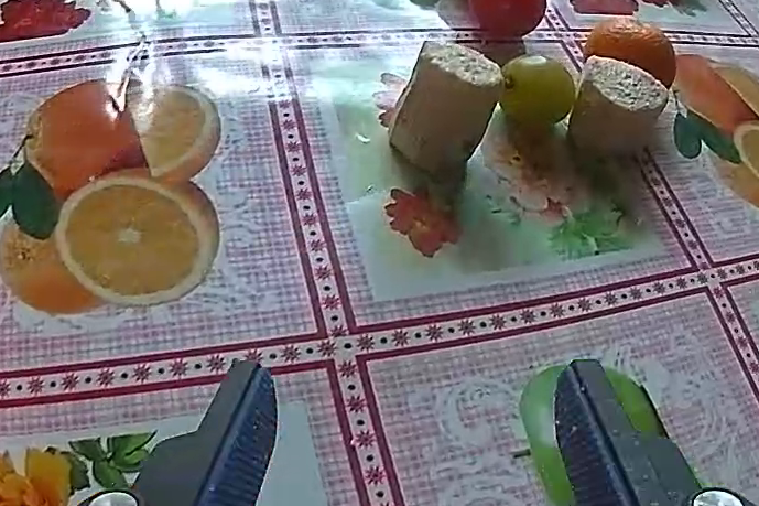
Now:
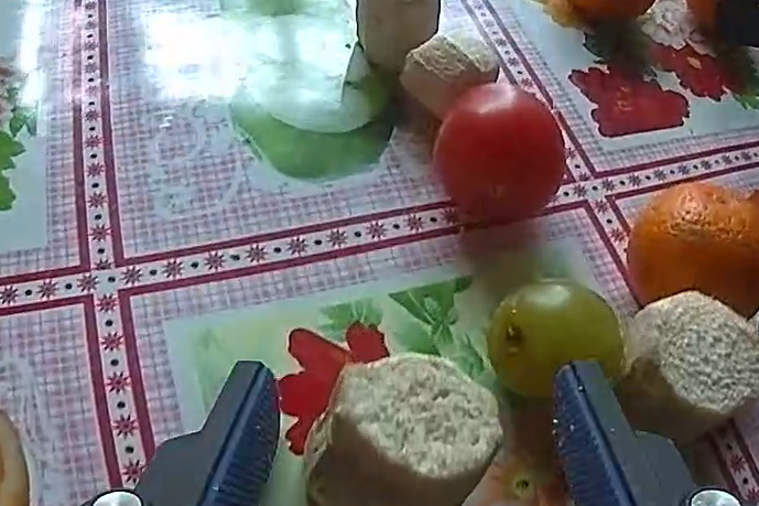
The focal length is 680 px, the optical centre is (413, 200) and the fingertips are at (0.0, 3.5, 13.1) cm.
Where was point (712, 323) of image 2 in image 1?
[627, 70]
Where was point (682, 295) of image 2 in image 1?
[610, 60]
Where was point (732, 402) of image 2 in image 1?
[637, 108]
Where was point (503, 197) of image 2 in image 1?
[508, 19]
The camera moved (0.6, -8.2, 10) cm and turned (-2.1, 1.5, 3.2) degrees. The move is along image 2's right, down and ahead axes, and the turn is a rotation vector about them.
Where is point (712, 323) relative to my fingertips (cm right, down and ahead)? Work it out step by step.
Match in image 1: (627, 70)
Lens distortion: too large to triangulate
Estimated depth: about 12.3 cm
Right of the camera: about 5.9 cm
Down from the camera: about 2.4 cm
From the fingertips = (right, down, depth) - fingertips = (5.9, 2.4, 12.3) - (0.0, 3.5, 13.1) = (5.9, -1.1, -0.8) cm
Between the fingers? no
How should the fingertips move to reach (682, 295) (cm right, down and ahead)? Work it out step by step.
Match in image 1: (610, 60)
Lens distortion: too large to triangulate
Estimated depth: about 12.9 cm
Right of the camera: about 5.4 cm
Down from the camera: about 1.9 cm
From the fingertips = (right, down, depth) - fingertips = (5.4, 1.9, 12.9) - (0.0, 3.5, 13.1) = (5.4, -1.6, -0.2) cm
Between the fingers? no
